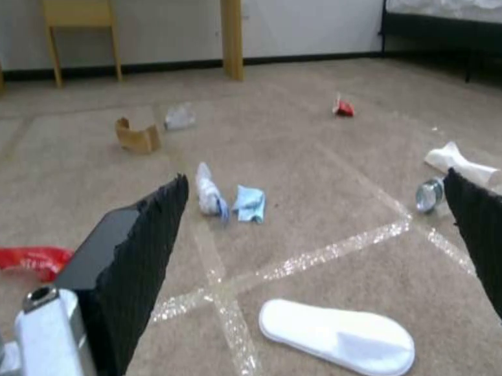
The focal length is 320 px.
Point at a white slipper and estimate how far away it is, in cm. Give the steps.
Pixel: (366, 343)
Edges: (261, 308), (414, 359)
Span in the image = √((414 − 261)² + (359 − 308)²) = 161 px
Real span ≈ 27.1 cm
Depth = focal length × real span ÷ span in the image = 320 × 27.1 ÷ 161 = 53.9 cm
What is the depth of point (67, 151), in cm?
116.0
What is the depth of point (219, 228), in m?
0.81
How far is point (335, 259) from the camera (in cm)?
72.8
